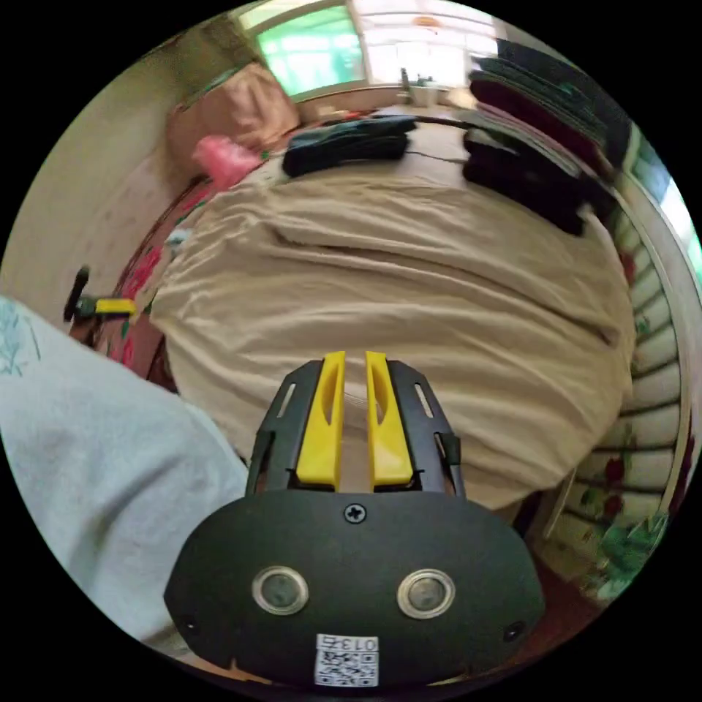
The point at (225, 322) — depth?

Approx. 33.7 centimetres

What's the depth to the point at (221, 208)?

Approx. 48.1 centimetres

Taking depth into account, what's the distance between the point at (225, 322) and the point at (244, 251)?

Approx. 16.7 centimetres

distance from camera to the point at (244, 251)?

Approx. 37.2 centimetres

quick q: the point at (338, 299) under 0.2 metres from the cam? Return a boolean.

False

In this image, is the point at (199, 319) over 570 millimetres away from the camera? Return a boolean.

False

